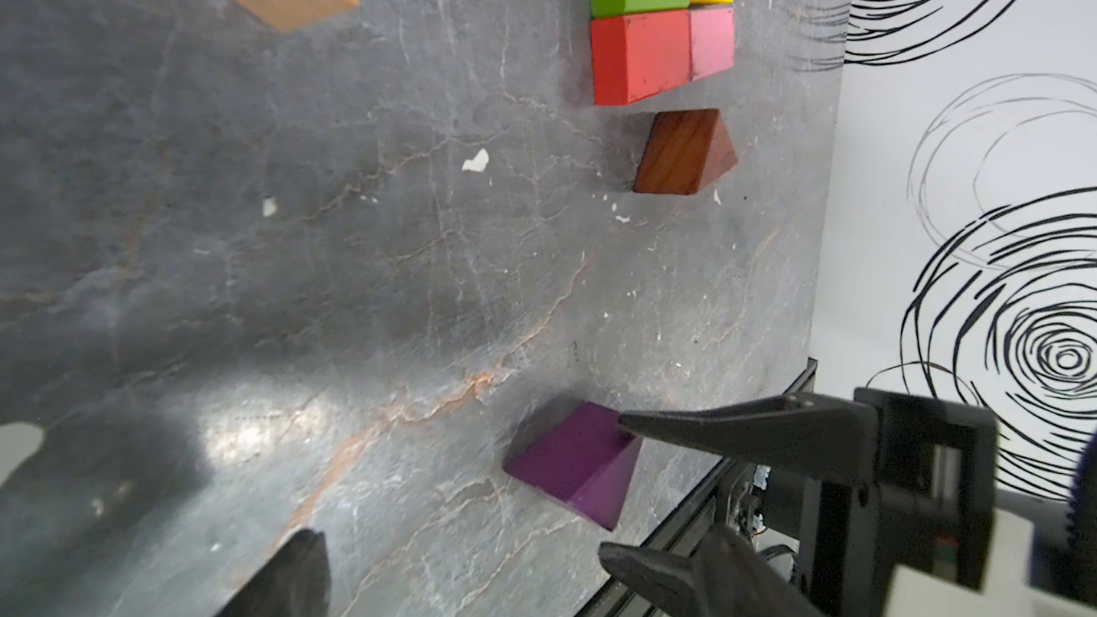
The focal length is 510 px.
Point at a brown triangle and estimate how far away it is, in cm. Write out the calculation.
Position in the image: (686, 152)
Edges: (642, 156), (734, 149)
Size in pixels = sqrt((734 - 642)^2 + (156 - 149)^2) = 92 px
Real size ≈ 4.3 cm
Depth = focal length * real size / size in pixels = 510 * 4.3 / 92 = 23.8 cm
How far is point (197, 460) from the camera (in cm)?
10.3
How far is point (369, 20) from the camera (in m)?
0.122
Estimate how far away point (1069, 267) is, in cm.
55.0
